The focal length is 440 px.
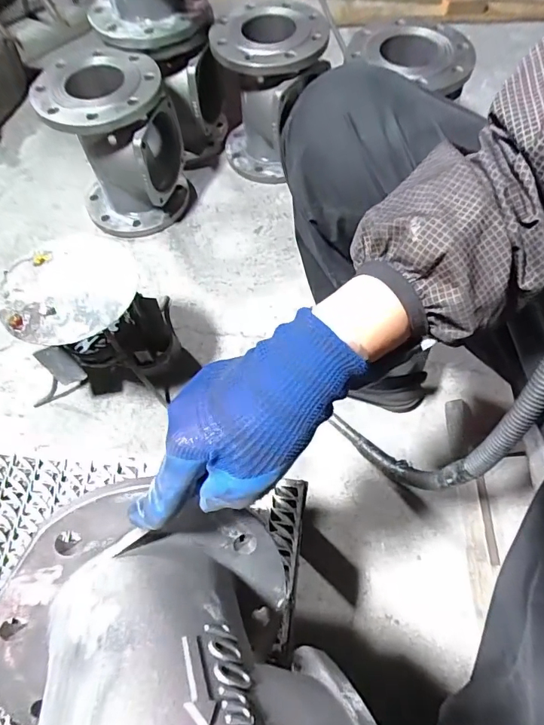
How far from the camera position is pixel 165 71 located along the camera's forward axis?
32.58 inches

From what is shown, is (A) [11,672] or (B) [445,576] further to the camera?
(B) [445,576]

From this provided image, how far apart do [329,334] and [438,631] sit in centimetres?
52.2

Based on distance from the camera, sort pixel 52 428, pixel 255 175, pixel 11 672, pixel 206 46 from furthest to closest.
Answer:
pixel 255 175
pixel 206 46
pixel 52 428
pixel 11 672

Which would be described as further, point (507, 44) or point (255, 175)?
point (507, 44)

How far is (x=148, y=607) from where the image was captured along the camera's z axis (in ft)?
0.842

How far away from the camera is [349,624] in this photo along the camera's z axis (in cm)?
57.3

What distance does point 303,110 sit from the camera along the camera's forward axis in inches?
14.89

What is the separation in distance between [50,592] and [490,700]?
0.975ft

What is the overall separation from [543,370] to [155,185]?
2.416 ft

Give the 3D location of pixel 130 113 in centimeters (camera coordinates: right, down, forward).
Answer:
(-21.8, -38.4, 68.1)

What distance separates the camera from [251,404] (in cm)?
23.4

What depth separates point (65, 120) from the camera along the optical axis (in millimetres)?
676

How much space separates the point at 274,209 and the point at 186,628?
33.11 inches

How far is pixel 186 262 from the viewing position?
0.871 m

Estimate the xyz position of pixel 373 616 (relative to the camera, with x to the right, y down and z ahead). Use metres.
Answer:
(0.133, 0.332, 0.578)

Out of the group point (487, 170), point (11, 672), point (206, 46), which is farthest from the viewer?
point (206, 46)

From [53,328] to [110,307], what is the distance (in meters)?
0.068

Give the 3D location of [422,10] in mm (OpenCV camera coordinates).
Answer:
(420, -981, 1231)

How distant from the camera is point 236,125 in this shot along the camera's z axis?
102.4cm

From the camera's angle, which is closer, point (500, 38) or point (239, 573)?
point (239, 573)

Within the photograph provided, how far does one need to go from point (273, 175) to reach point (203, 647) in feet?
3.051

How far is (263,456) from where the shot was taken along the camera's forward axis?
0.234 meters
